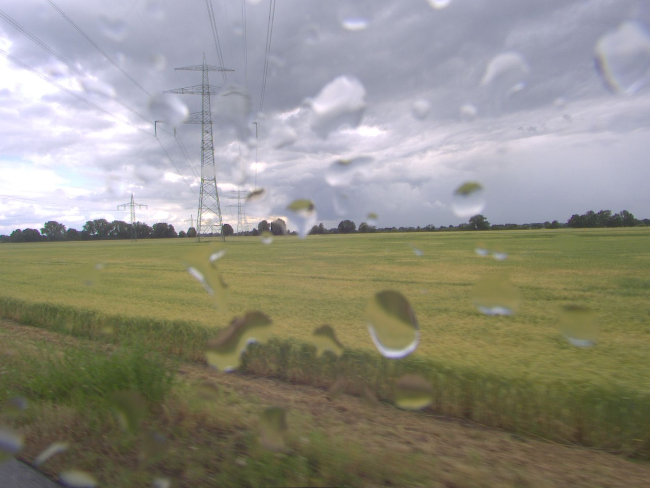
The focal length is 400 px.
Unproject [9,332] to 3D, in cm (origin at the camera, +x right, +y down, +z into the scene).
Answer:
(-757, 204, 920)

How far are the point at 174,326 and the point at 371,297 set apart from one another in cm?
724

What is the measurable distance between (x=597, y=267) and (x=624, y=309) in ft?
50.7

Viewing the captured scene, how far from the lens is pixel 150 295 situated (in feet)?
46.8

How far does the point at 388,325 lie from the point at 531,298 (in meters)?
7.33

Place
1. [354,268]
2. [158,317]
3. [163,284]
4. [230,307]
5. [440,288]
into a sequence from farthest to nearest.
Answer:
1. [354,268]
2. [163,284]
3. [440,288]
4. [230,307]
5. [158,317]

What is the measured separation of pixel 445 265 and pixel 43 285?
2377cm

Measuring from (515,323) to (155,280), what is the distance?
1677 centimetres

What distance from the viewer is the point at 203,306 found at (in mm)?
11785

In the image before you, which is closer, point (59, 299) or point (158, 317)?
point (158, 317)

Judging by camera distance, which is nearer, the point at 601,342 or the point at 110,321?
the point at 601,342

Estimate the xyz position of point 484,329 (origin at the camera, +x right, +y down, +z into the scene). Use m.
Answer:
(3.37, 1.75, 8.61)

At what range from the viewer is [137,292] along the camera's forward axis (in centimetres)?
1544

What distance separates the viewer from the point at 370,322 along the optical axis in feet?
31.1

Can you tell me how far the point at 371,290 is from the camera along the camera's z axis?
51.4ft

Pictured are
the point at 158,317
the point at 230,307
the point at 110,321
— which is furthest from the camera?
the point at 230,307

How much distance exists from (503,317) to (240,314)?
6701 mm

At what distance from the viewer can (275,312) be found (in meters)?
10.7

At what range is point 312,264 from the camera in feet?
103

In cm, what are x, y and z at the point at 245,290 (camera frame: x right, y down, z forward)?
(-318, 178, 1581)

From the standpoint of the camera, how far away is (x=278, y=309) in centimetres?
1123

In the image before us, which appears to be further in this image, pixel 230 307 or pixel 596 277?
pixel 596 277

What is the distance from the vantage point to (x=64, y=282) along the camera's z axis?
19186 millimetres
